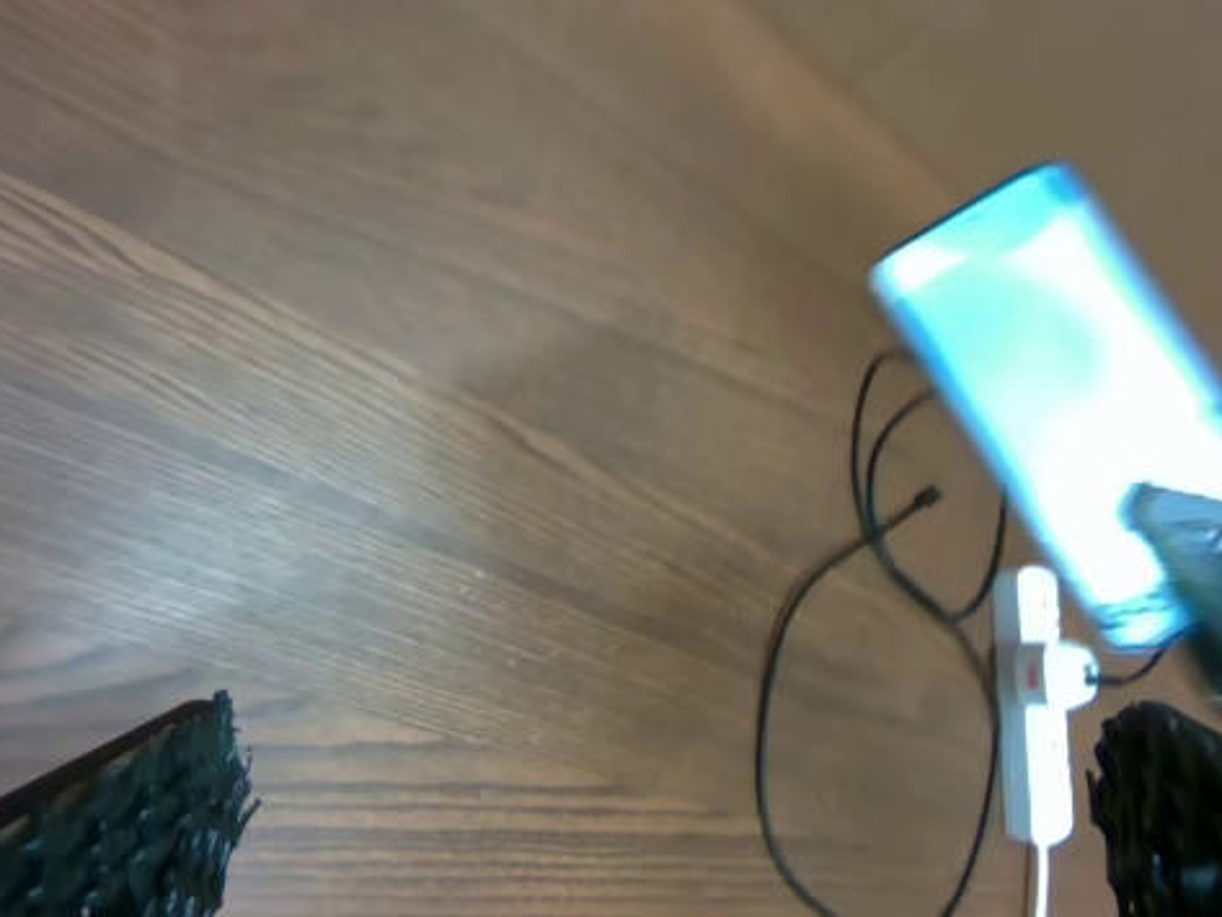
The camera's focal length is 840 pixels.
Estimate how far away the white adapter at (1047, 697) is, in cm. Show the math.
Real size: about 20.9 cm
Edges: (1042, 568), (1054, 842)
Size in pixels = sqrt((1054 - 1042)^2 + (842 - 568)^2) = 274 px
Distance = focal length * real size / size in pixels = 840 * 20.9 / 274 = 64.1 cm
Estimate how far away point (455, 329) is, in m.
0.438
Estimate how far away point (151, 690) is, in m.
0.338
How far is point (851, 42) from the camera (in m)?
0.628
